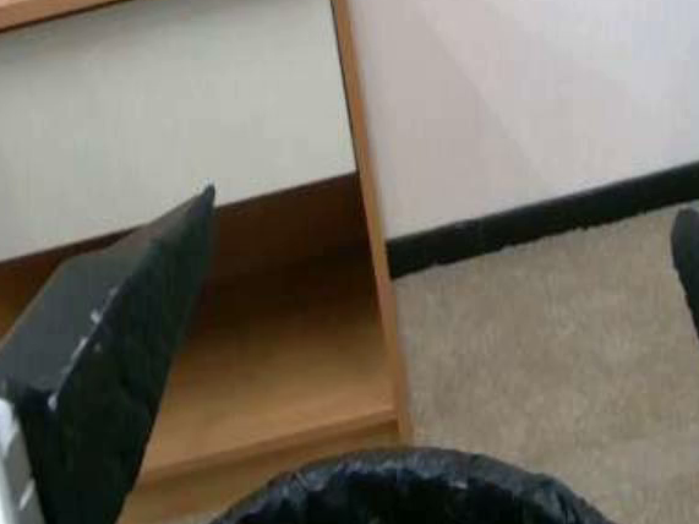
the spot at pixel (561, 415) depth from viewpoint: 676 millimeters
the spot at pixel (34, 167) z distance from camera: 513 millimeters
the spot at pixel (411, 36) range from camera: 806 millimeters
estimated depth of the spot at pixel (460, 232): 920 millimeters
estimated depth of the spot at pixel (88, 44): 471 millimeters
nearer item, the spot at pixel (216, 71) vs the spot at pixel (659, 374): The spot at pixel (216, 71)
